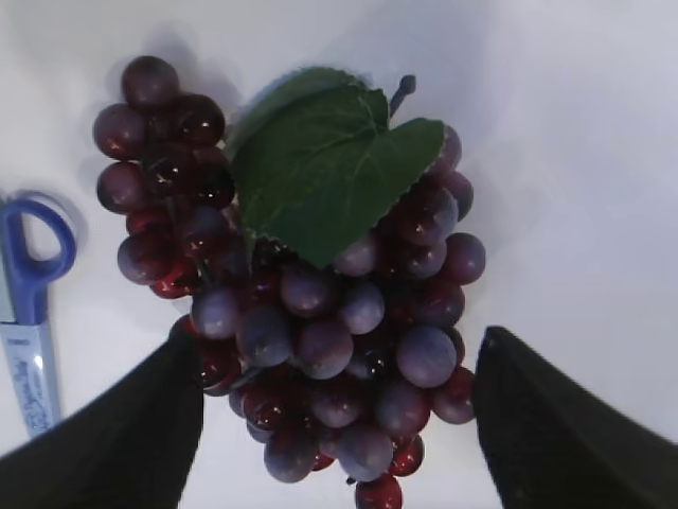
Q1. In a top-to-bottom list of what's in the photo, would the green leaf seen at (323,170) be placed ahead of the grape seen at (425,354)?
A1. yes

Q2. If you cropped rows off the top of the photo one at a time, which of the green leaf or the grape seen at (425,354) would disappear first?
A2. the green leaf

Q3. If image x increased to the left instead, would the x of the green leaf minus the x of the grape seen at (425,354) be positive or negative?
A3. positive

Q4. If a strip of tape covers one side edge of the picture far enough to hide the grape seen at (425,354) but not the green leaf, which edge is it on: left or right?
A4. right

